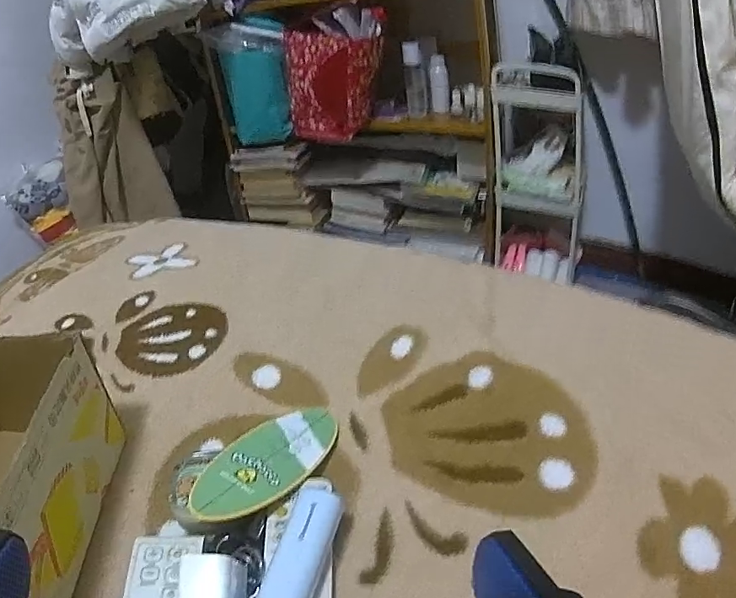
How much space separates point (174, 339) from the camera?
47.4 cm

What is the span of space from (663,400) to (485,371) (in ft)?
0.54

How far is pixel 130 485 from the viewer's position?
1.099 ft

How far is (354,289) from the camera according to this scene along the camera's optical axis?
53.9 cm

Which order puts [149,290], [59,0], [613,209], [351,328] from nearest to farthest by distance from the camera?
[351,328]
[149,290]
[59,0]
[613,209]

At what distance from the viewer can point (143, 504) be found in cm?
32.2

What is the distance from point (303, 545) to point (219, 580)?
0.168 feet

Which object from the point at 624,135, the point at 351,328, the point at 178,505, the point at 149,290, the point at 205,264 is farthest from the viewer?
the point at 624,135

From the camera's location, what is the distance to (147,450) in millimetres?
363

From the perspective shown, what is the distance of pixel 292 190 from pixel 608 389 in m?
1.05

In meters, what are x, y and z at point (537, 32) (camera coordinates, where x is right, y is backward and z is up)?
(0.373, -0.939, 0.553)

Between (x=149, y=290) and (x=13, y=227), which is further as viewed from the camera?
(x=13, y=227)

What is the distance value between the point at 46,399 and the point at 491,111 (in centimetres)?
101.7

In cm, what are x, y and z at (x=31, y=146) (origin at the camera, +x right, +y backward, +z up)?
(-96.4, -128.3, 50.6)

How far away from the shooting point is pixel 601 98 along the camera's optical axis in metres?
1.17

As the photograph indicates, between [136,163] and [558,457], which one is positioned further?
[136,163]

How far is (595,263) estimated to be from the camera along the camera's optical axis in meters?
1.37

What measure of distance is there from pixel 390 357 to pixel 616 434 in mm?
198

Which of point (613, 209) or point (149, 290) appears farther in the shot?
point (613, 209)

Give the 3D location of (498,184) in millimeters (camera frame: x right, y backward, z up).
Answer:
(292, -1107, 253)

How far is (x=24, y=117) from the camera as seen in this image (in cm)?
124.5

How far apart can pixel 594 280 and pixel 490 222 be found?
37.6 cm

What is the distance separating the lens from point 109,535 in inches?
11.80
